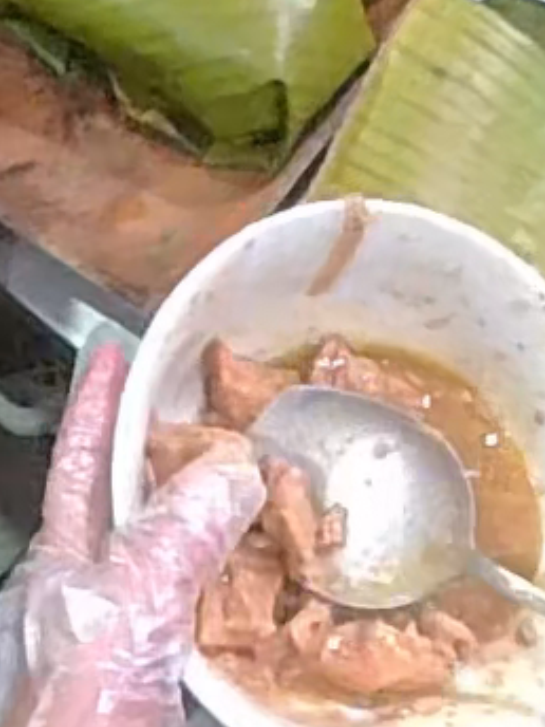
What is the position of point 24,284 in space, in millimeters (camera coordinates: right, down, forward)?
(-107, -34, 522)

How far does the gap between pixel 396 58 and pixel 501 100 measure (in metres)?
0.05

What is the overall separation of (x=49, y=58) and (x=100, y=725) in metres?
0.35

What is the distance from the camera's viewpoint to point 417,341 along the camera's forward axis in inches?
16.16

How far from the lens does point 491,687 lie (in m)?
0.37

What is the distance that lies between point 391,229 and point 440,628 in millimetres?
127

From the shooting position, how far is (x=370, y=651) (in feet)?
1.20

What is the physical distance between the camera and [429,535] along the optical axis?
365 mm

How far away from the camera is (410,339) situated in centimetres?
41.1

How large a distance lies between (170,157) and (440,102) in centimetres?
12.0

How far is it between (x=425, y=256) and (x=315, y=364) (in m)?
0.05

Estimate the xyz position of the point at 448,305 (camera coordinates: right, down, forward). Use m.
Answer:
(0.059, -0.019, 0.398)

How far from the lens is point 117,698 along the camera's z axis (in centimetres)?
28.8

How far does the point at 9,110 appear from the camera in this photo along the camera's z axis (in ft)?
1.79

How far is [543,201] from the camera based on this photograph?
50.4cm

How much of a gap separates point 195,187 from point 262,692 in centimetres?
24.9

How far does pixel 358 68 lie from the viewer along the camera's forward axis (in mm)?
516

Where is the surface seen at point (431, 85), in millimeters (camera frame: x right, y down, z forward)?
(68, -118, 516)
